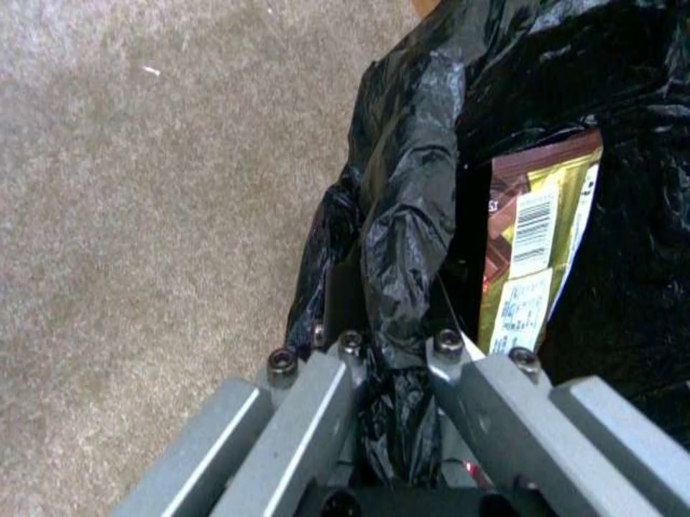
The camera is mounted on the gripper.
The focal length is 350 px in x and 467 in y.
depth of the surface at column 97, row 46 29.0 cm or so.
Could you tell me how far apart the surface at column 176, row 280 and the surface at column 514, row 179 really are? That's roughly 25.2 cm.
I need to know if the surface at column 154, row 94 is closer than 20 cm to the camera. Nope.
How much distance separates the camera from the surface at column 185, row 283? Approximately 28.8 cm.
What's the range from the camera to the surface at column 176, row 354? The surface at column 176, row 354 sits about 27.6 cm away.
Answer this for the image: the surface at column 176, row 280 closer to the camera than the surface at column 514, row 179? Nope.
Now find how far the surface at column 185, row 283 is from the surface at column 97, row 46. 16.6 cm
